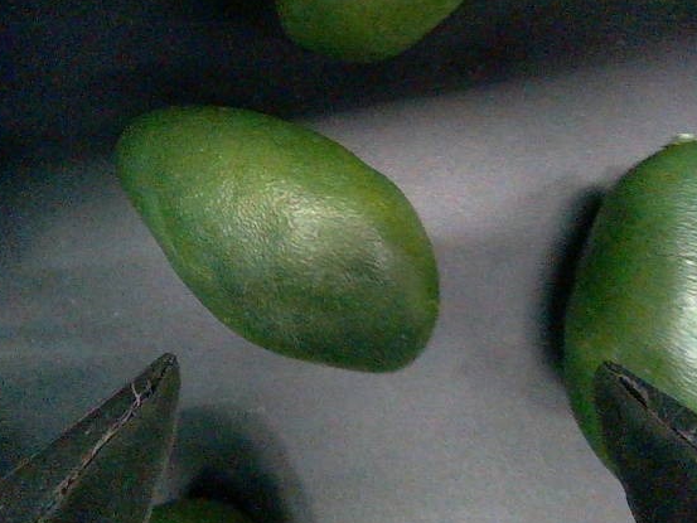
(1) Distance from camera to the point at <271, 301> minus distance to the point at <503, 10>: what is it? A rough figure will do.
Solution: -4 centimeters
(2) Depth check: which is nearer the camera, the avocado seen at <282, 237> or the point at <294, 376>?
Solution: the avocado seen at <282, 237>
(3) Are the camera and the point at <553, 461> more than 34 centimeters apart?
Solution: no
